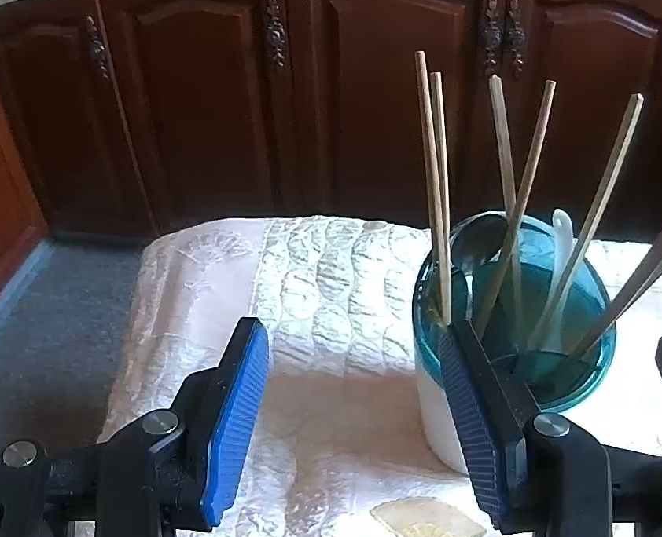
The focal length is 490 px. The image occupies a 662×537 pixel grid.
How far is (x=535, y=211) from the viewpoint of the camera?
100.1cm

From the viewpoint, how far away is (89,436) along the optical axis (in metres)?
0.88

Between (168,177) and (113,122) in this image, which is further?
(168,177)

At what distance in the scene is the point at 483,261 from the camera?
0.915ft

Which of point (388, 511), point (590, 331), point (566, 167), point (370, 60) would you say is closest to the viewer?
point (590, 331)

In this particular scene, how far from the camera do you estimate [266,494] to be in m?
0.30

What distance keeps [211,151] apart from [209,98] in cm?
12.9

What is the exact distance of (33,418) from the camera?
89.6cm

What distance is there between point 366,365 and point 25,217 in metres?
1.20

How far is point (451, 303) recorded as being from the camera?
282 millimetres

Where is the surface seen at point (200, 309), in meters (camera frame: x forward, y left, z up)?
(0.381, 0.105, -0.034)

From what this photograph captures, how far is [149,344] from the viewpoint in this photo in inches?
14.97

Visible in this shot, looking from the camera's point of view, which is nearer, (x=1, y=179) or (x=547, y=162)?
(x=547, y=162)

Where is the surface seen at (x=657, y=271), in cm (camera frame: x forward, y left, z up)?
(20.2, -16.1, -0.5)

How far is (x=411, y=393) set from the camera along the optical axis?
347 millimetres

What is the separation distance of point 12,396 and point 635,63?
1.51 meters

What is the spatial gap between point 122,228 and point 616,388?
1.19m

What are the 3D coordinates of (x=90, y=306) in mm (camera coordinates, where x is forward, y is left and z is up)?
(1143, 618, -109)

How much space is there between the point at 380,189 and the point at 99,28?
0.69 metres

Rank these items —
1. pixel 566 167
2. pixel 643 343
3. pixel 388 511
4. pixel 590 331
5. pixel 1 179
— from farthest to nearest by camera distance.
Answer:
pixel 1 179, pixel 566 167, pixel 643 343, pixel 388 511, pixel 590 331

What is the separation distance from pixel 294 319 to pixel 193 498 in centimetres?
31.0

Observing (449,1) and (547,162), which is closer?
(449,1)

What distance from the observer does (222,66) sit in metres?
0.87
